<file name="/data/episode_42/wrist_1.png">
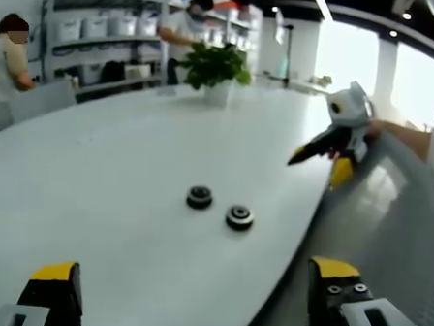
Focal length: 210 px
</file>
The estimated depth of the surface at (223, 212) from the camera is 33 cm.
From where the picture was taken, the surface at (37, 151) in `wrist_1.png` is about 45 cm away.
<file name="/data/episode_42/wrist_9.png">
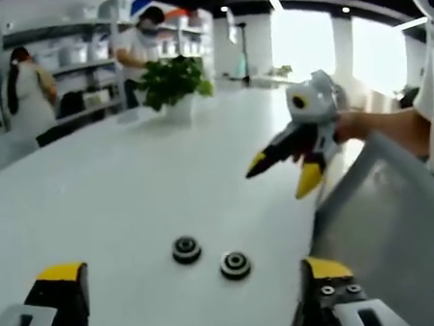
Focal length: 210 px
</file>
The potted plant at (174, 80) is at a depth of 82 cm.
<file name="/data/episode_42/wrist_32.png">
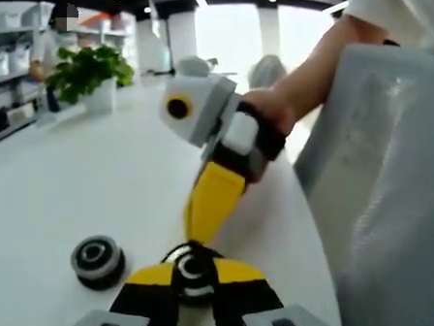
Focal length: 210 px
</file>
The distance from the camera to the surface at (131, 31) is 381 cm.
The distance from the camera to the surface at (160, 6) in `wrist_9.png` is 306 cm.
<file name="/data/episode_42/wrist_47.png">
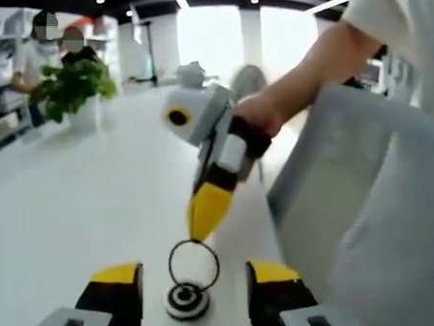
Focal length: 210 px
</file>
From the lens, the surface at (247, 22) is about 435 cm away.
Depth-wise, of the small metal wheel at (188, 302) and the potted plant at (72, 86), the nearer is the small metal wheel.
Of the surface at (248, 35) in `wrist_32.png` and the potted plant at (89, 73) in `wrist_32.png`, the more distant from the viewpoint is the surface at (248, 35) in `wrist_32.png`.
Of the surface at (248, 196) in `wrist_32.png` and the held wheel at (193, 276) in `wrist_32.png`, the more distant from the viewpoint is the surface at (248, 196) in `wrist_32.png`.
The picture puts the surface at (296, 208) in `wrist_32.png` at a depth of 20 cm.
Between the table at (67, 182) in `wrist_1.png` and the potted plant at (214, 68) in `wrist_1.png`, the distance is 77 cm.
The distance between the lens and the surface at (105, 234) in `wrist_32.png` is 16 cm.
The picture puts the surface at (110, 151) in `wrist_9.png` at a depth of 68 cm.
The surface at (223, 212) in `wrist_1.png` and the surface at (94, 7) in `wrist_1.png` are 289 cm apart.
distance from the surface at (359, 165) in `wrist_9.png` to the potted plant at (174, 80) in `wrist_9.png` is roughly 76 cm
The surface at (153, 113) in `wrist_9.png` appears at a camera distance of 116 cm.
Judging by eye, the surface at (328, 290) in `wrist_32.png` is 11 cm from the camera.
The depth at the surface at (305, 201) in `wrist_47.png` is 27 cm.
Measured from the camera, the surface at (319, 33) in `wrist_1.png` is 402 cm away.
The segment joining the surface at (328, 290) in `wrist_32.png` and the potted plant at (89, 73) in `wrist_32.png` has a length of 83 cm.
